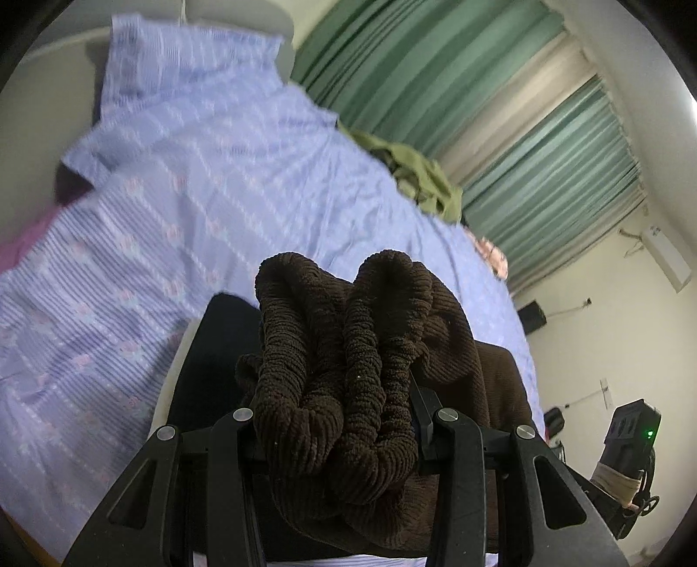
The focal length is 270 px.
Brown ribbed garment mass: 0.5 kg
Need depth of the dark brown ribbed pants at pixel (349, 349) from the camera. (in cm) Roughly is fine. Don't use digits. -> nine centimetres
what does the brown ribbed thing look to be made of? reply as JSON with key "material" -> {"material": "fabric"}
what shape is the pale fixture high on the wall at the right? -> It's a long, narrow rectangle.
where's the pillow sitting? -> The pillow is on the bed, at the far end near the grey headboard.
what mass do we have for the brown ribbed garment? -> 0.5 kg
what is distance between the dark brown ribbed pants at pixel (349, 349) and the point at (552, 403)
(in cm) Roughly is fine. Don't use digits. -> three hundred ten centimetres
